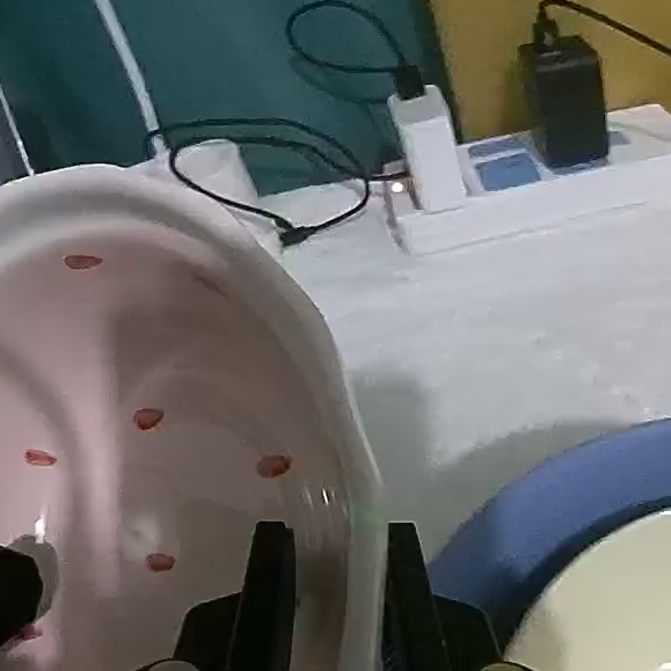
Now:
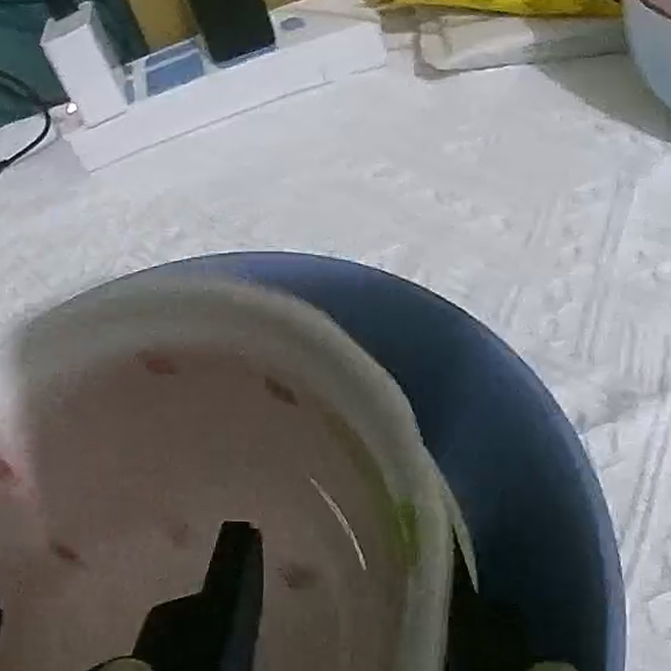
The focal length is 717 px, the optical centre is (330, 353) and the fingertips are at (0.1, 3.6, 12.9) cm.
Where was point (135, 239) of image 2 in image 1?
[489, 339]
